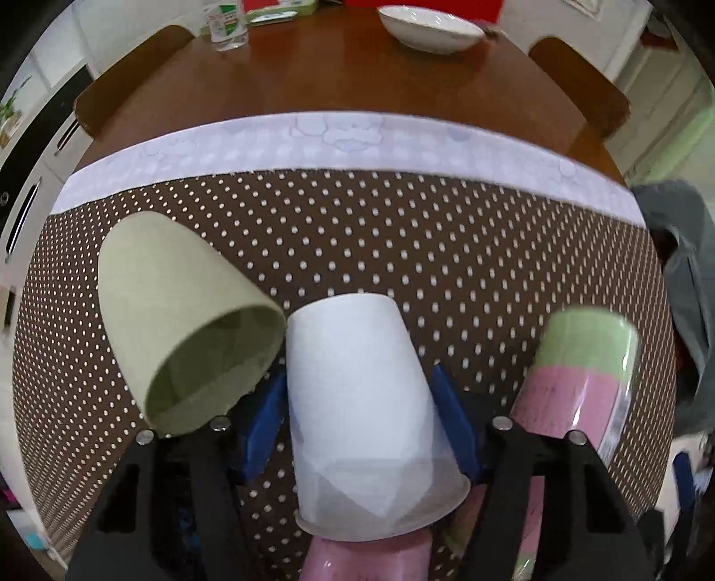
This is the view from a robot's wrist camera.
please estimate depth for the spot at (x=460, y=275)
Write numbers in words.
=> sixteen centimetres
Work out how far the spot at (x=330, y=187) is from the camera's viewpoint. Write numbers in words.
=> eighteen centimetres
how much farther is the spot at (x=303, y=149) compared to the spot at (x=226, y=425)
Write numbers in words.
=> twelve centimetres
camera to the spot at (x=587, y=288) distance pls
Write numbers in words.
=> seventeen centimetres
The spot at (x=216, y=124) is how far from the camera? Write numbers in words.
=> twenty-one centimetres
